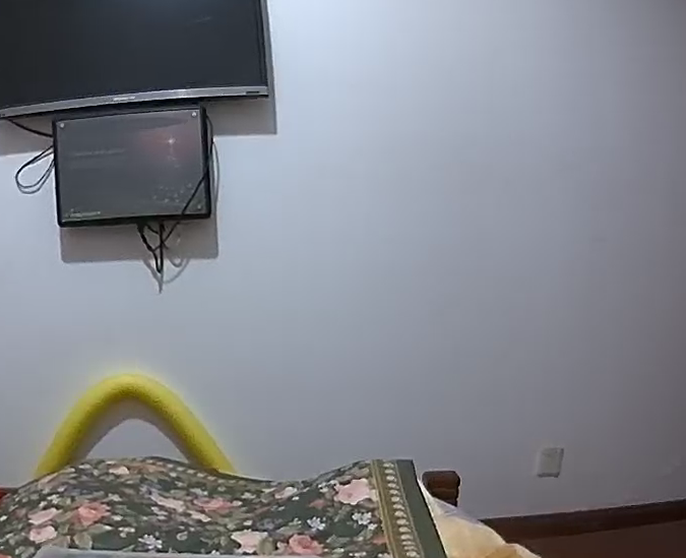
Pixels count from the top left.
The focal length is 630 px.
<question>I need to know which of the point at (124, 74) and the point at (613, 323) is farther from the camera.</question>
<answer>The point at (613, 323).</answer>
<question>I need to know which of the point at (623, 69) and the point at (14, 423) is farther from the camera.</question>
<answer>The point at (623, 69).</answer>
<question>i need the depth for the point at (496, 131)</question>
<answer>177 cm.</answer>
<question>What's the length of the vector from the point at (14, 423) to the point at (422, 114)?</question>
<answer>144 cm.</answer>
